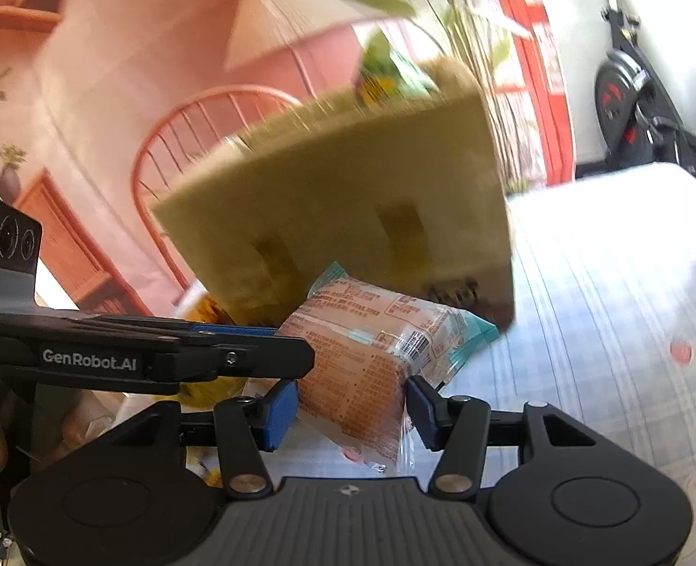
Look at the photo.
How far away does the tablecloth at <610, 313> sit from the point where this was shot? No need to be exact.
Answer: 10 in
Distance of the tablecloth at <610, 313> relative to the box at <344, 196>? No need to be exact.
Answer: 10 in
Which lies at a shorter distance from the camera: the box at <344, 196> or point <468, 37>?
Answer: the box at <344, 196>
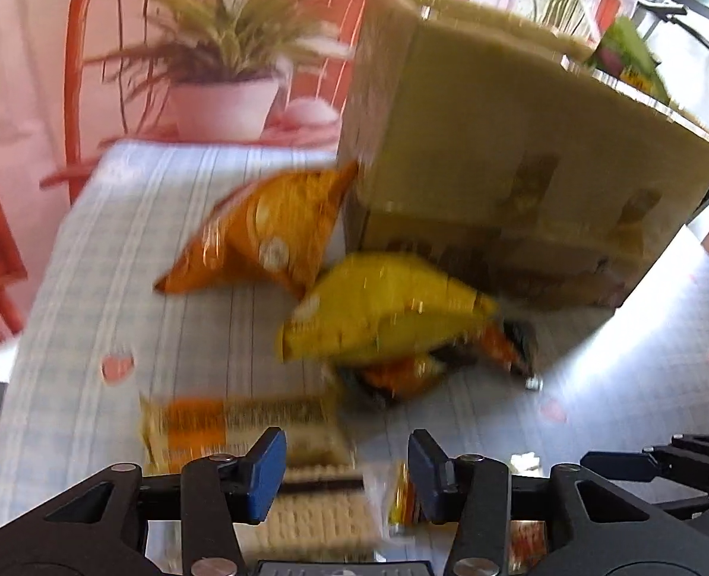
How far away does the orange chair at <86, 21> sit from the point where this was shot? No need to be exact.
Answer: 14 in
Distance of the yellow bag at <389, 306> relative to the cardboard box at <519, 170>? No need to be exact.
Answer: 5 in
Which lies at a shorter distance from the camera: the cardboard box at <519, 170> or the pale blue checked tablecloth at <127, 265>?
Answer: the cardboard box
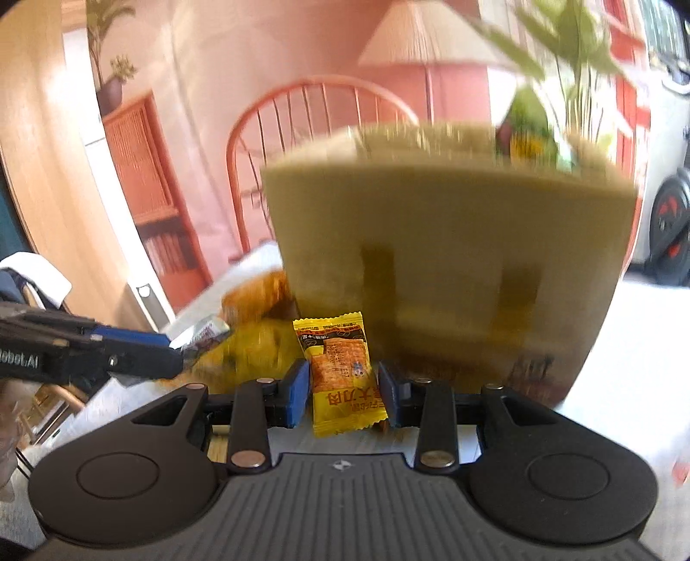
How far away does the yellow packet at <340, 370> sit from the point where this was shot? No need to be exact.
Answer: 6 in
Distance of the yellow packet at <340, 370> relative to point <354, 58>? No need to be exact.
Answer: 21 in
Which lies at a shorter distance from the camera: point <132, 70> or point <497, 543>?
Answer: point <497, 543>
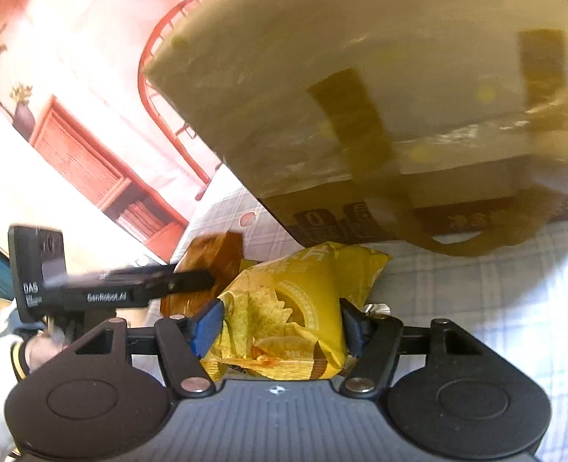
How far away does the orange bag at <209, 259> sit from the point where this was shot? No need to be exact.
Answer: 9 in
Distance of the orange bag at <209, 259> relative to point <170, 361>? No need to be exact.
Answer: 7 in
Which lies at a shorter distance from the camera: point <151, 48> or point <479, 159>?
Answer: point <479, 159>
